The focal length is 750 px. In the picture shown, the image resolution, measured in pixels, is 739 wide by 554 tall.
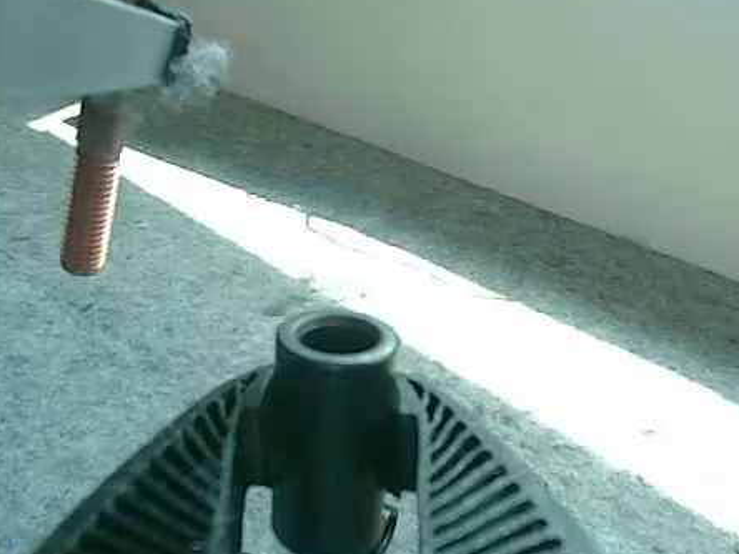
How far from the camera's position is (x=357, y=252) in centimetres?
45.7

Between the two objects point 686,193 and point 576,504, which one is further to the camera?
point 686,193

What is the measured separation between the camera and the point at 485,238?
0.486 meters

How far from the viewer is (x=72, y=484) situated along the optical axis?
287 millimetres

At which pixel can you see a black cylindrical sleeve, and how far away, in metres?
(327, 405), 0.111 metres

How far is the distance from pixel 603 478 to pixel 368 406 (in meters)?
0.229

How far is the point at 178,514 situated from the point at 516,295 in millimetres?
354

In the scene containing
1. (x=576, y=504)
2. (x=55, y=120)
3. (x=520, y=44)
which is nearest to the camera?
(x=576, y=504)

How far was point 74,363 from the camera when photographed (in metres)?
0.347

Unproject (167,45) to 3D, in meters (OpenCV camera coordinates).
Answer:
(-0.040, -0.046, 0.149)

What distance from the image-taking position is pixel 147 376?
0.344 m

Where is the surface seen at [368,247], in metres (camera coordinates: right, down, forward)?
(-0.001, -0.019, 0.464)

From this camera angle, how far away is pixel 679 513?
299 mm

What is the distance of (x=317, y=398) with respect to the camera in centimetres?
11.1

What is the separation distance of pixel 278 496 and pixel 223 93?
62.2 centimetres

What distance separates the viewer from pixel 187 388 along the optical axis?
13.36 inches

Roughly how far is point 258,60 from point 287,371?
0.598m
